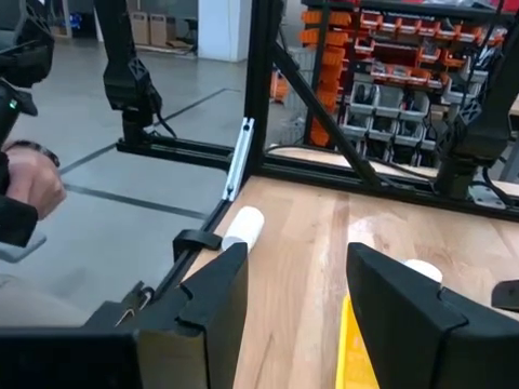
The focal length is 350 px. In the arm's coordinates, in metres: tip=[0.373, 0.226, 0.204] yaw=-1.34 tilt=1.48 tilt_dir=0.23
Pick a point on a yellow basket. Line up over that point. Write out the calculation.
Yellow basket: at (355, 371)
Going straight down, the gripper lands: below the image
Gap right in the image ≈ 0.082 m
Gap up in the image ≈ 0.123 m
Image right, in the arm's axes = (cos(yaw), sin(yaw)) = (cos(-1.34), sin(-1.34)) = (0.229, -0.973)
Image up, in the arm's axes = (-sin(yaw), cos(yaw)) = (0.973, 0.229)
Move = gap right × image right + gap up × image up = 0.082 × (0.229, -0.973) + 0.123 × (0.973, 0.229) = (0.138, -0.052) m
Target = tip + move = (0.373, 0.226) + (0.138, -0.052) = (0.511, 0.174) m
Length of the move = √(0.138² + (-0.052)²) = 0.147 m
Lined up to begin with (within 0.02 m)? 0.147 ≥ 0.02, so no
